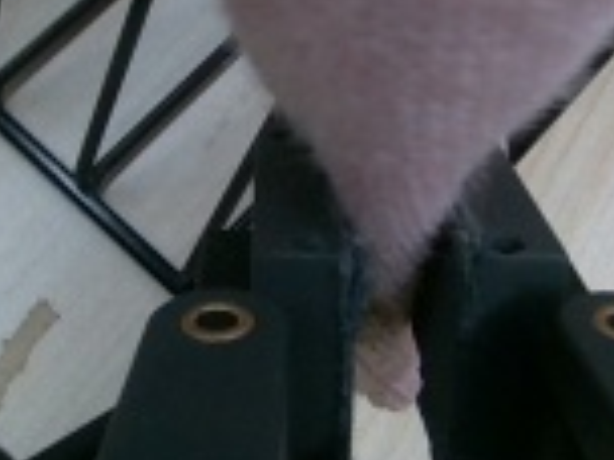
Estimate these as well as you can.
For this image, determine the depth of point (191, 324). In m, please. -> 0.07 meters
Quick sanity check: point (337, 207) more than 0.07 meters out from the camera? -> yes
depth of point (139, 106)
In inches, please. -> 8 inches
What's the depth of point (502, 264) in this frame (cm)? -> 8 centimeters
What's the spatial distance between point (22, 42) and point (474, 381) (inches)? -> 6 inches
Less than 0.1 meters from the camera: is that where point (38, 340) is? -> no
